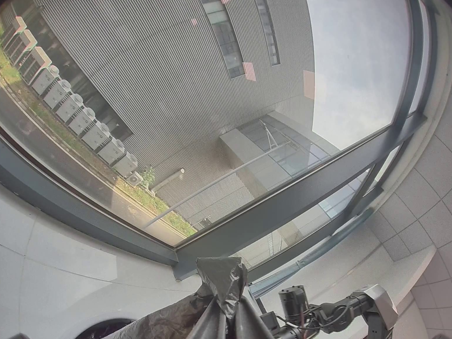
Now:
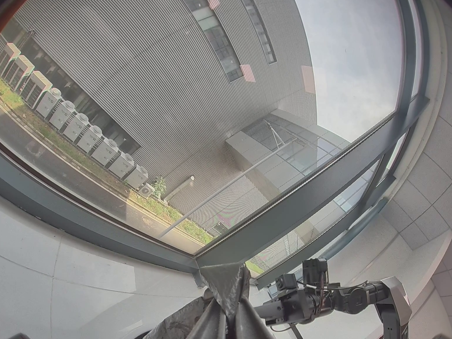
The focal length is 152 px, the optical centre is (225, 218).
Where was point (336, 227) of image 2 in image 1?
[319, 232]
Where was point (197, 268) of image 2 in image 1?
[177, 261]
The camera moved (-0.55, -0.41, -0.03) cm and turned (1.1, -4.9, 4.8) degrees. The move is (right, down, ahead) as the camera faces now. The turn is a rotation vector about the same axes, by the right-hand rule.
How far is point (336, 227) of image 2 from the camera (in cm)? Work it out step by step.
Same point in image 1: (319, 232)
Lens distortion: too large to triangulate
Depth ≈ 188.2 cm
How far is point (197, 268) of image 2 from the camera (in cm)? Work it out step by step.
Same point in image 1: (177, 261)
Lens distortion: small
Without the rotation = (177, 261) rotated by (-1.1, 4.9, -4.8) degrees = (194, 266)
Shift in x = 194 - 197 = -3 px, too small to triangulate
Depth ≈ 83.1 cm
